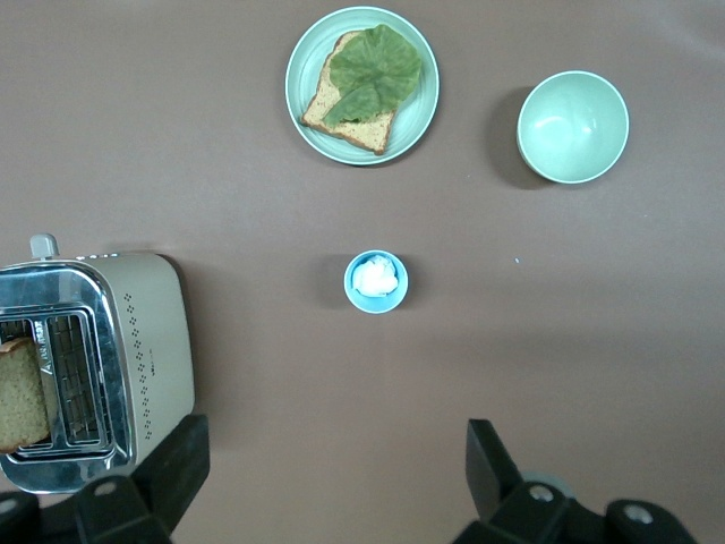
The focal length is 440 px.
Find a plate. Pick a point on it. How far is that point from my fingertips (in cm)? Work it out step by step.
Where the fingertips would meet: at (338, 443), depth: about 16.4 cm
Plate: at (315, 44), depth: about 57.5 cm
Ahead = object depth - fingertip depth = 57.5 - 16.4 = 41.1 cm
Right of the fingertips: about -5.6 cm
Down from the fingertips: about -36.8 cm
Distance = sqrt(ahead^2 + right^2 + down^2) = sqrt(41.1^2 + (-5.6)^2 + (-36.8)^2) = 55.5 cm
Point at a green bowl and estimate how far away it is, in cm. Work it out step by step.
Location: (572, 129)
Edges: (572, 71), (572, 183)
Apparent size = 183 - 71 = 112 px
Physical size: about 13.6 cm
Depth = focal length * physical size / apparent size = 440 * 13.6 / 112 = 53.4 cm
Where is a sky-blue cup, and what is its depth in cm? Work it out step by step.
Location: (374, 305)
Edges: (343, 282), (407, 282)
Apparent size = 407 - 343 = 64 px
Physical size: about 8.3 cm
Depth = focal length * physical size / apparent size = 440 * 8.3 / 64 = 57.1 cm
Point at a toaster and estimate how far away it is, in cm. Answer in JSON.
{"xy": [104, 316], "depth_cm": 45.1}
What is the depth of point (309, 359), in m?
0.630
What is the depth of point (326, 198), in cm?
60.7
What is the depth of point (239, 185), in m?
0.609
